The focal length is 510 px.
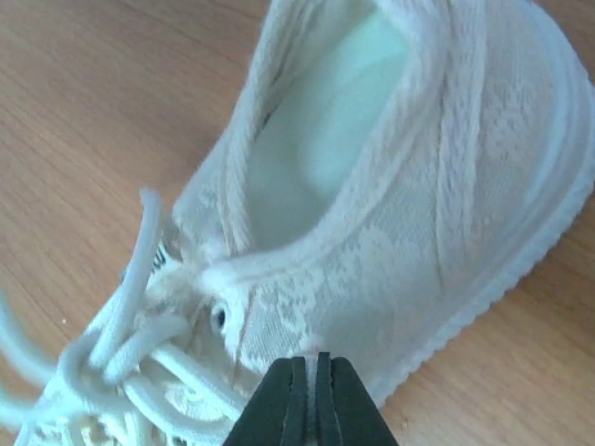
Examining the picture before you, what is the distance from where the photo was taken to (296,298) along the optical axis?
103mm

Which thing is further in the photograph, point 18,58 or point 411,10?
point 18,58

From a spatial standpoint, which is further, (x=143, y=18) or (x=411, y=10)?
(x=143, y=18)

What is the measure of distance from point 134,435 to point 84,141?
0.16m

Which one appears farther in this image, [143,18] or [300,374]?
[143,18]

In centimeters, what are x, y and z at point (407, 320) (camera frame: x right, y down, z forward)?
(2.4, 2.1, 10.9)

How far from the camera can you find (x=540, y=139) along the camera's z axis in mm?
96

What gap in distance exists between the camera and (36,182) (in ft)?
0.84

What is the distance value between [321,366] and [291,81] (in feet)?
0.21

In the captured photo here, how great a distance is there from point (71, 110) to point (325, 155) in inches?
7.11

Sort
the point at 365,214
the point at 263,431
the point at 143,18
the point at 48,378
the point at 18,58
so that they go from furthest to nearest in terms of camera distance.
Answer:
1. the point at 18,58
2. the point at 143,18
3. the point at 48,378
4. the point at 365,214
5. the point at 263,431

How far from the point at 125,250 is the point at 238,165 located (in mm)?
125

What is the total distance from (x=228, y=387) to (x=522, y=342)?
8.2cm

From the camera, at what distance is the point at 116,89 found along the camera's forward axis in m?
0.23

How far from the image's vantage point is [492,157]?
0.09 meters

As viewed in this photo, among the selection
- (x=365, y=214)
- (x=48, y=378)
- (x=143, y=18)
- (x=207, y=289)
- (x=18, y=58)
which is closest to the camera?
(x=365, y=214)

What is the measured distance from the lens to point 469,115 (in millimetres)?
84

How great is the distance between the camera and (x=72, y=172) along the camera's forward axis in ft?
0.80

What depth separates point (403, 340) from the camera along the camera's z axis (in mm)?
117

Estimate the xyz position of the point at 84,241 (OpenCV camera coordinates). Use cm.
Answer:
(-9.8, 0.8, 23.3)

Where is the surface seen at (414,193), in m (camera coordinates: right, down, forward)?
(0.021, -0.005, 0.089)

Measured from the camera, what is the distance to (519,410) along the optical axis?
5.47 inches

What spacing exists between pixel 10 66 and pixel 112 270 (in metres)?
0.15
